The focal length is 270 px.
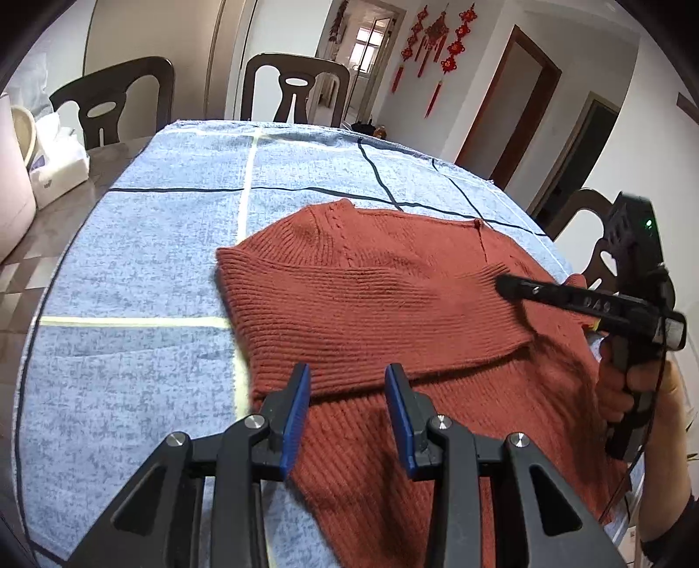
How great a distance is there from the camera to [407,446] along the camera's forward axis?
7.1 cm

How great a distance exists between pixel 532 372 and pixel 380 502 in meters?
0.16

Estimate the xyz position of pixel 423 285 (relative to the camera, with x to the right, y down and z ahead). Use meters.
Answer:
(0.060, -0.011, 0.198)

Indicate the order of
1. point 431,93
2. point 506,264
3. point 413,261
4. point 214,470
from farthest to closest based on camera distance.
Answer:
point 431,93, point 506,264, point 413,261, point 214,470

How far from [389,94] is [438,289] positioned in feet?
11.36

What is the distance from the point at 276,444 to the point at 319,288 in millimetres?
110

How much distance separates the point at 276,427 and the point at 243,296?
86 millimetres

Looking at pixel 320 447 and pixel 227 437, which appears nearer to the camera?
pixel 227 437

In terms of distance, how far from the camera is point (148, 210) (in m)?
0.18

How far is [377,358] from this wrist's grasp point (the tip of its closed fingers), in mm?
22

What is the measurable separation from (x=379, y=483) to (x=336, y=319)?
9.2cm

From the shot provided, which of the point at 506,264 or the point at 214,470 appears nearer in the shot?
the point at 214,470

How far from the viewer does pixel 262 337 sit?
0.13 m

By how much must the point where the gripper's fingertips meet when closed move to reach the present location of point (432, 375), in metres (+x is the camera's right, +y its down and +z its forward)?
(0.051, 0.010, 0.017)

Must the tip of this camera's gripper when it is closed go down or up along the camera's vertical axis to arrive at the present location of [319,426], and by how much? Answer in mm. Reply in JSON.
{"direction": "down", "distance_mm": 24}

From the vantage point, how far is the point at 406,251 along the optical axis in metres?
0.22

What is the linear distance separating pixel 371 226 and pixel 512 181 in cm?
305.1

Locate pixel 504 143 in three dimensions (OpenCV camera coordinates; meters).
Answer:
(1.751, -1.728, 2.204)

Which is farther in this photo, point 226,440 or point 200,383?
point 200,383

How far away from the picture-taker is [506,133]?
2.12 meters

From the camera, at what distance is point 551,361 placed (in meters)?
0.18

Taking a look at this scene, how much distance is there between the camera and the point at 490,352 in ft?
0.56

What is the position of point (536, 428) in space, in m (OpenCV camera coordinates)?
(0.131, 0.088, 0.134)

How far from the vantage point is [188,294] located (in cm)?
14.7

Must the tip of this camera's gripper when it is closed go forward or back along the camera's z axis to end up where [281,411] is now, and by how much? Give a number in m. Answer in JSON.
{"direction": "back", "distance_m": 0.047}

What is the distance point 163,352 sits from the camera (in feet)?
0.39

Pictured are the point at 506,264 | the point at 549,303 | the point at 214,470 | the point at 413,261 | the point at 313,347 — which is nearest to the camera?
the point at 214,470
